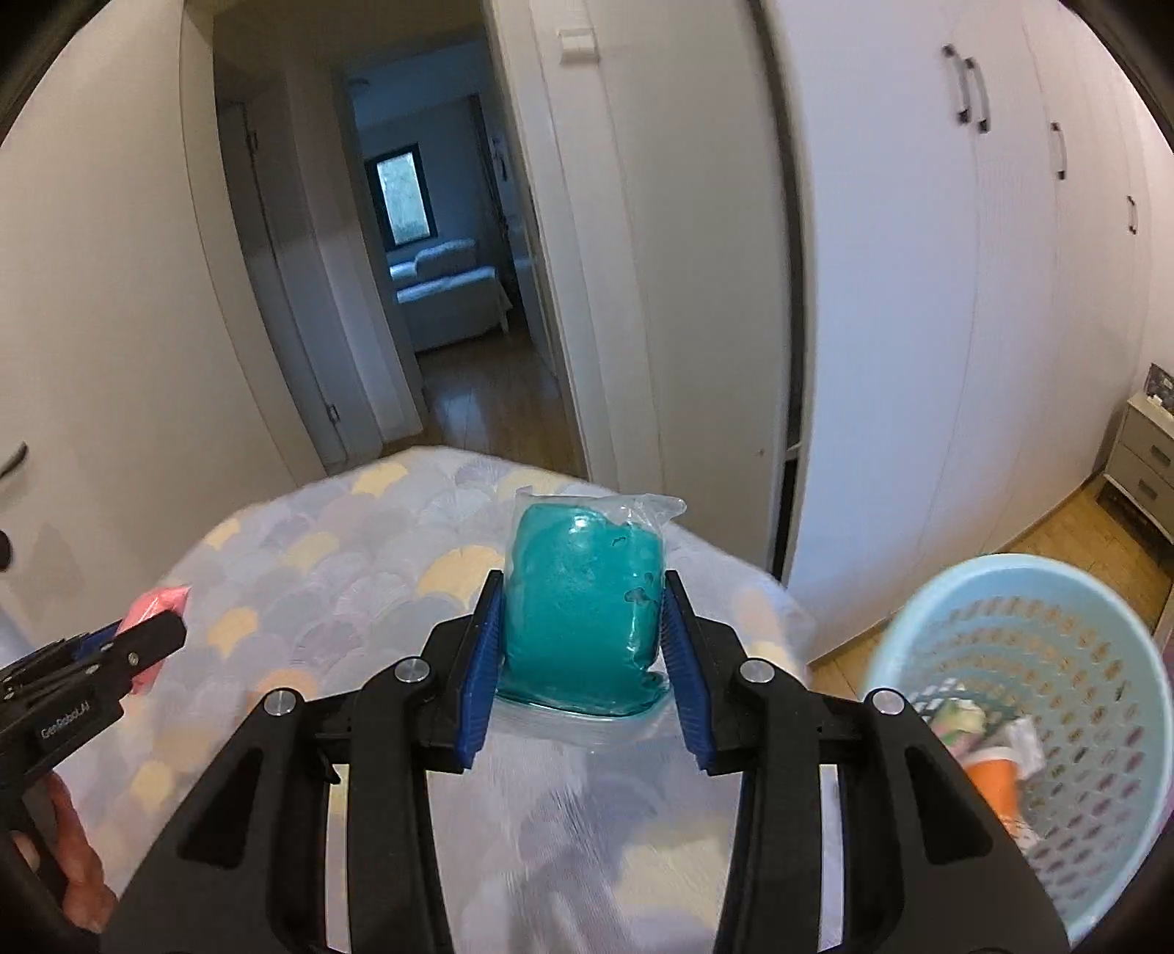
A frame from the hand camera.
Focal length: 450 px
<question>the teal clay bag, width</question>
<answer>40 millimetres</answer>
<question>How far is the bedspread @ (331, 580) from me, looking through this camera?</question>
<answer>278 millimetres</answer>
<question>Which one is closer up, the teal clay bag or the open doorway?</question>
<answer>the teal clay bag</answer>
